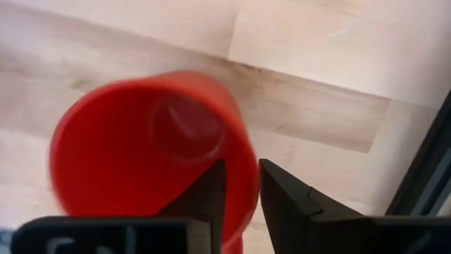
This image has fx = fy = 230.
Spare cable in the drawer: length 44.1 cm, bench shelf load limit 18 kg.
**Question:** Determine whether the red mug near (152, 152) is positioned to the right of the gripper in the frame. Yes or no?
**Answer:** no

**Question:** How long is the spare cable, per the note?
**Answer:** 44.1 cm

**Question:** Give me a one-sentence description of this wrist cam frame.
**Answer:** A blurry close-up looks down at a red, hollow, round-mouthed object by black gripper fingers, over a pale wood-plank surface.

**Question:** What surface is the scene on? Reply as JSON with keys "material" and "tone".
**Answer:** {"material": "wood planks", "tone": "light"}

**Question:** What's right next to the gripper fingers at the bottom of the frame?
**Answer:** a red cup-like object

